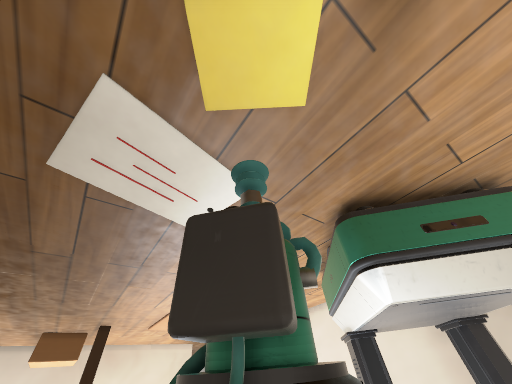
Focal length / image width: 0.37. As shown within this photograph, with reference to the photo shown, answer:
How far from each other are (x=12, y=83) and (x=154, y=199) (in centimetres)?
28.2

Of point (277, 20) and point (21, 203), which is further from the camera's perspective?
point (21, 203)

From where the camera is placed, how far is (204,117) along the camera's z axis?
1.162 ft

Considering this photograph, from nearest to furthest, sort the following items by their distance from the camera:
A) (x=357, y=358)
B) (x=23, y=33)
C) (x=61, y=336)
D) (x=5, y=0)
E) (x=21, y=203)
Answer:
1. (x=5, y=0)
2. (x=23, y=33)
3. (x=21, y=203)
4. (x=357, y=358)
5. (x=61, y=336)

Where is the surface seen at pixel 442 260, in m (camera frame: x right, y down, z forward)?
(0.390, 0.143, 0.429)

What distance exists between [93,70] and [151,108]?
0.269 ft

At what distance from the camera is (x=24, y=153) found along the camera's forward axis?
1.228 ft

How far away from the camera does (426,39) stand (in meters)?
0.297

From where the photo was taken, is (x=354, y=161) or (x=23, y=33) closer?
(x=23, y=33)

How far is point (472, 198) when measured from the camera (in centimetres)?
50.4

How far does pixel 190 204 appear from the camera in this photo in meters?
0.514

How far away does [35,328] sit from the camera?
1222 millimetres

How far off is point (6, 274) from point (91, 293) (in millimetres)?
286

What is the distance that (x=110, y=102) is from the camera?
0.320m

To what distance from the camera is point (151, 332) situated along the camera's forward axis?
1584 millimetres

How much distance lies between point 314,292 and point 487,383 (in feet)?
2.204

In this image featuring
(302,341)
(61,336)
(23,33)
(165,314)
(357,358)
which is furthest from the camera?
(61,336)

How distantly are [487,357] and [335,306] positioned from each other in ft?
1.413

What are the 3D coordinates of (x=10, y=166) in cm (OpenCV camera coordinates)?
(-46.9, -4.9, 39.2)

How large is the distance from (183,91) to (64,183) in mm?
343

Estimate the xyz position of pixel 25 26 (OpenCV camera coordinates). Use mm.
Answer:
(-281, -202, 250)

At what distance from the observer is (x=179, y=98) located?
0.327 meters

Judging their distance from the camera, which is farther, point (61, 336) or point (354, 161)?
point (61, 336)
